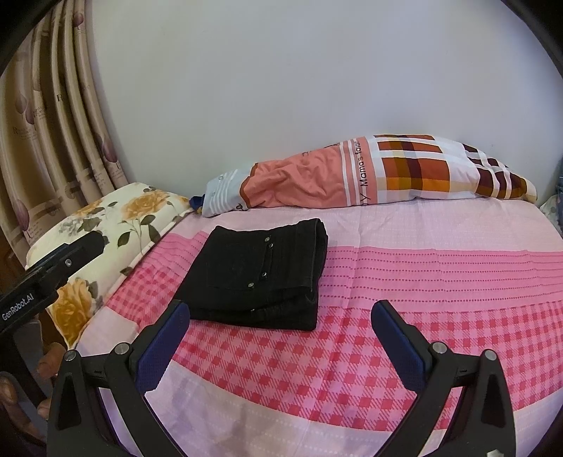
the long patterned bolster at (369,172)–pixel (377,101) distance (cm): 22.5
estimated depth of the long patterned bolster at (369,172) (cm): 43.6
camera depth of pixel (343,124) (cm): 52.2
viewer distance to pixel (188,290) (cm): 35.6
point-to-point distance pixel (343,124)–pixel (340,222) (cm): 29.2
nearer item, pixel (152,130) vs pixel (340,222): pixel (340,222)
